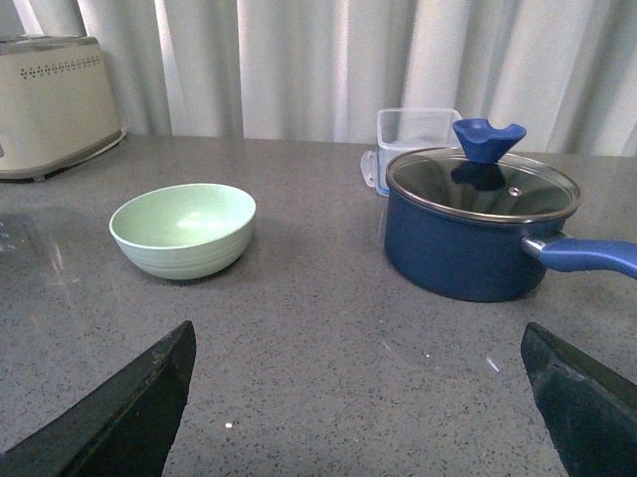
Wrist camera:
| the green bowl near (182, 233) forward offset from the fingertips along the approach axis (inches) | 12.1 |
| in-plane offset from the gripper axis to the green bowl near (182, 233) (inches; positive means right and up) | (-6.3, -5.5) |
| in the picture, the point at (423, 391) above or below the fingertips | below |
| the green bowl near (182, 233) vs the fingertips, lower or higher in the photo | higher |
